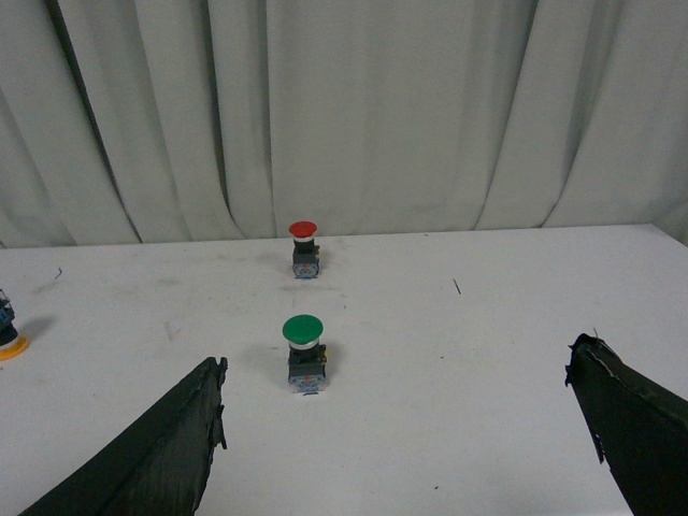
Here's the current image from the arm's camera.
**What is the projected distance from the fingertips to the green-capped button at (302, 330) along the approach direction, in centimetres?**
23.4 centimetres

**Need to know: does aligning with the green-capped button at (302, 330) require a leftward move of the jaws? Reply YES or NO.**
YES

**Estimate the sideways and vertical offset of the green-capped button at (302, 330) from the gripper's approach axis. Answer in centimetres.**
4.8 centimetres to the left / 18.1 centimetres down

